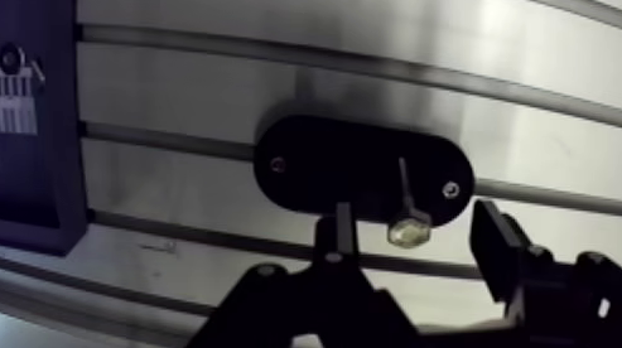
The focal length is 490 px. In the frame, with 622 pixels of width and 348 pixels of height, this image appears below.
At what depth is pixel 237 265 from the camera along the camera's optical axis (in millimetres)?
254

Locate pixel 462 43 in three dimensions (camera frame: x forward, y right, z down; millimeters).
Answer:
(205, 68, -59)

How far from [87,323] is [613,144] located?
1.063ft

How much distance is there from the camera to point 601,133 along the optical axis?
216 mm

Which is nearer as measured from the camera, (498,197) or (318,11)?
(318,11)

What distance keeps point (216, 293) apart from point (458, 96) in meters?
0.165

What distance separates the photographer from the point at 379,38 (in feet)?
0.676

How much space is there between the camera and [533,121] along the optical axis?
21.7 cm

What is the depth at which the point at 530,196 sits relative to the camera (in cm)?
23.7

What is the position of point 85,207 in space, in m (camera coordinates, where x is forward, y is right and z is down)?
(0.242, -0.122, 0.018)

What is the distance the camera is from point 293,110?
221 mm

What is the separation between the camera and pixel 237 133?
0.226 meters

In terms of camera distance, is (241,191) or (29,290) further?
(29,290)

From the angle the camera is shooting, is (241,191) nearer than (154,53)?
No

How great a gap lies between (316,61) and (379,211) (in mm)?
75

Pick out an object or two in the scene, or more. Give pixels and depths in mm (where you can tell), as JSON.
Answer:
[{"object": "black oval plate", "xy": [314, 163], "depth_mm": 219}, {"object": "dark tray", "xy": [43, 169]}, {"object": "bench", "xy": [429, 42], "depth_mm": 205}, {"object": "bolt", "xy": [406, 209], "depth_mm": 186}]

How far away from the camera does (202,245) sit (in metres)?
0.251

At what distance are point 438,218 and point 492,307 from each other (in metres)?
0.079
